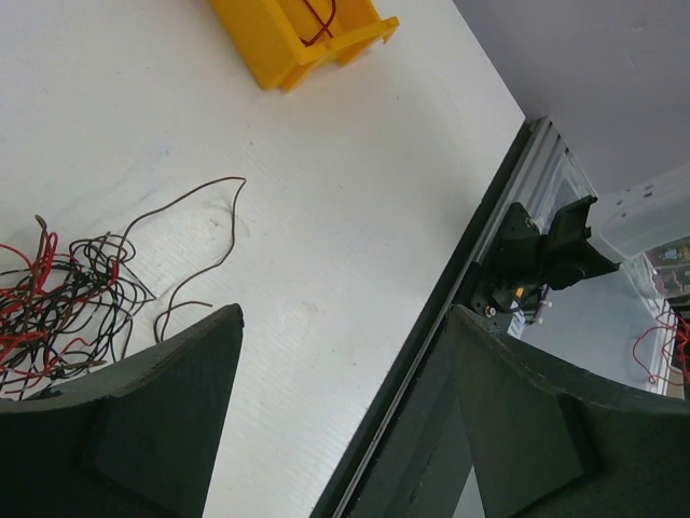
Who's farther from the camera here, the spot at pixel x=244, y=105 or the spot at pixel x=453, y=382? the spot at pixel x=453, y=382
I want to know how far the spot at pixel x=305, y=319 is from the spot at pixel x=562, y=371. approx. 32.3 cm
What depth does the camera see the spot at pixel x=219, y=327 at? approx. 12.2 cm
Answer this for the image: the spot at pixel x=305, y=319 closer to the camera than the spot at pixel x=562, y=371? no
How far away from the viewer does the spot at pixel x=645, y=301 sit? approx. 84.5 cm
